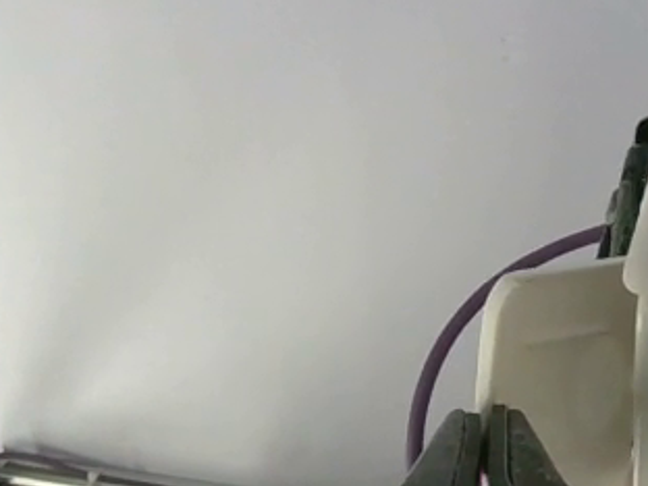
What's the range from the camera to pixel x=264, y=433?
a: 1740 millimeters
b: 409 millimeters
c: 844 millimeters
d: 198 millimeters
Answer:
c
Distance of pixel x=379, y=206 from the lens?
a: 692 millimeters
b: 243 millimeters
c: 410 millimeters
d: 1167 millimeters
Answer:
a
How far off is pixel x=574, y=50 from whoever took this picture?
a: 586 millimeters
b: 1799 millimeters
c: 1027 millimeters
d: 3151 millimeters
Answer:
a
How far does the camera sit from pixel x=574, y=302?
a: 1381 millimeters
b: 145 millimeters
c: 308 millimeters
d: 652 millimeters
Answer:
b
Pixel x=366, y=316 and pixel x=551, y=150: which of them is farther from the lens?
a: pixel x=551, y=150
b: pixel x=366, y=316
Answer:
b
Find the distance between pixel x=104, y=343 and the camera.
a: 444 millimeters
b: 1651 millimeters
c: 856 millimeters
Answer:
c
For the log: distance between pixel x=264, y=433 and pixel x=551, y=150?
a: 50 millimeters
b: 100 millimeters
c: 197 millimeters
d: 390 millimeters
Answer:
d
